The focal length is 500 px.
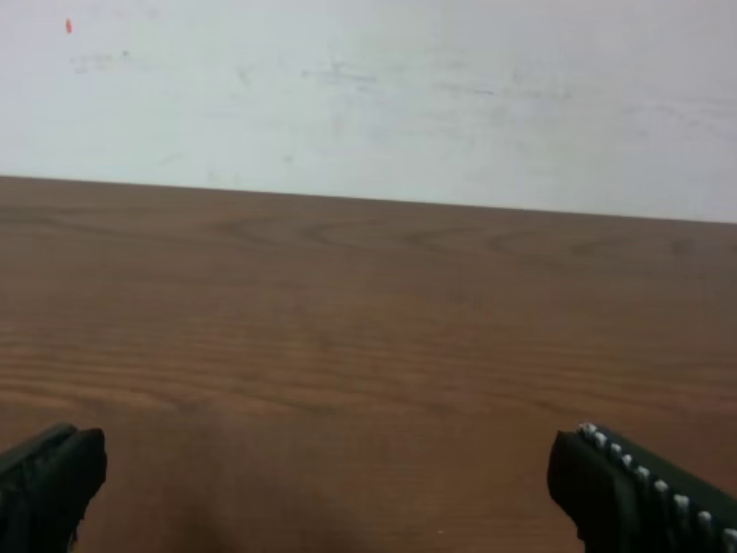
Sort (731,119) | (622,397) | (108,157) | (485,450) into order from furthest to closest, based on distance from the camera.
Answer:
(731,119), (108,157), (622,397), (485,450)

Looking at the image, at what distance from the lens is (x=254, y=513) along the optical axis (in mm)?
254

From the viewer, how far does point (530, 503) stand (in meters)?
0.29

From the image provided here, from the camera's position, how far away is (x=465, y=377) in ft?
1.21

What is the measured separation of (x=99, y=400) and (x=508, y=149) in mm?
518

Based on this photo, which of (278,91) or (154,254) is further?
(278,91)

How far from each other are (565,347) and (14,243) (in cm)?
49.7

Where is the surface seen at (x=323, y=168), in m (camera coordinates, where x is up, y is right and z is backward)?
(0.129, -0.055, -0.591)

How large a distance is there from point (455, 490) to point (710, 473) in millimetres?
170

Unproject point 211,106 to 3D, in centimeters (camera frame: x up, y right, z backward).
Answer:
(18.7, -17.4, -53.7)

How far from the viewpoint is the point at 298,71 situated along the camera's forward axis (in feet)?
1.75

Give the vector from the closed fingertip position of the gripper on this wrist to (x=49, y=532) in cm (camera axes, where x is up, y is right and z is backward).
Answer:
(-0.9, -4.5, 1.7)

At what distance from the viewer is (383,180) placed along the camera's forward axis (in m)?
0.61

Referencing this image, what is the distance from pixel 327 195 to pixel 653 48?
1.326ft

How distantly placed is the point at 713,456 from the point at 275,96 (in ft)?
1.63

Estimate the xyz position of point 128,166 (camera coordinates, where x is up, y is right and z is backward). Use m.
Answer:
(0.128, -0.279, -0.557)

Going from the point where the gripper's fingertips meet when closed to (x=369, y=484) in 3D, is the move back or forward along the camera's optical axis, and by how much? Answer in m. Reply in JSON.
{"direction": "forward", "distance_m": 0.186}

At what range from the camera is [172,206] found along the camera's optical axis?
1.767 feet

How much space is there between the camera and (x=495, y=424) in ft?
1.09

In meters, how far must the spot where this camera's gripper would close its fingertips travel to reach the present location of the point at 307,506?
0.19

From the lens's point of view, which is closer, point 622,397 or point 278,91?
point 622,397

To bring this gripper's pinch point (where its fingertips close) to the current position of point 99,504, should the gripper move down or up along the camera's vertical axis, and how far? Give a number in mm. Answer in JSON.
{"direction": "down", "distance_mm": 83}

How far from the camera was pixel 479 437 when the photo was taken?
0.32m

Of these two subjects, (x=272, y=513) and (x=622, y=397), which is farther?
(x=622, y=397)

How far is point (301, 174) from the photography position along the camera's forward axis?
59.1 cm

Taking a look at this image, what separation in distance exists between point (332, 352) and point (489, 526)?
15.6 cm

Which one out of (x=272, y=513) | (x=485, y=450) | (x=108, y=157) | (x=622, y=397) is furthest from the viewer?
(x=108, y=157)
